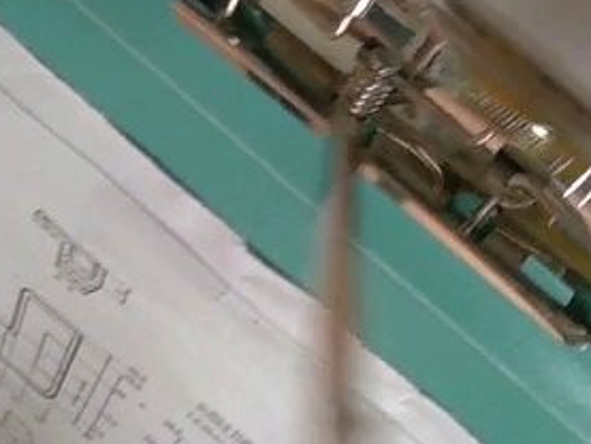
Quick check: how far is the surface at (x=363, y=415) from the surface at (x=468, y=3)?
1) 4.9 cm
2) 9.0 cm
3) 16.3 cm
-> 2) 9.0 cm
Quick check: how far is the surface at (x=43, y=169) from the surface at (x=374, y=353)?
1) 1.9 cm
2) 4.0 cm
3) 8.3 cm
-> 3) 8.3 cm
Quick check: how far is the surface at (x=120, y=124) from the surface at (x=52, y=398)?
1) 8.2 cm
2) 11.5 cm
-> 2) 11.5 cm
From where the camera stands, is the surface at (x=52, y=398) or the surface at (x=105, y=325) closer?
1) the surface at (x=105, y=325)
2) the surface at (x=52, y=398)
-> 1) the surface at (x=105, y=325)
I'd like the distance from the camera to the surface at (x=468, y=3).
1) 11.2 cm
2) 16.0 cm
-> 1) 11.2 cm
Find the depth of the surface at (x=43, y=169).
1) 4.1 cm
2) 11.1 cm
3) 6.7 cm
4) 18.4 cm
-> 4) 18.4 cm
